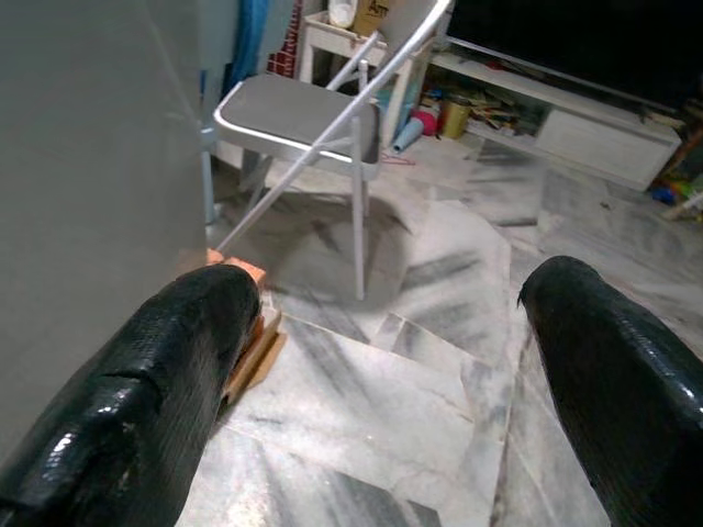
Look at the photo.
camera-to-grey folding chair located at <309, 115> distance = 1032 mm
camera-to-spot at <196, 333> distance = 72 mm
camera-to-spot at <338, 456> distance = 850 mm
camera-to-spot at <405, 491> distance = 827 mm
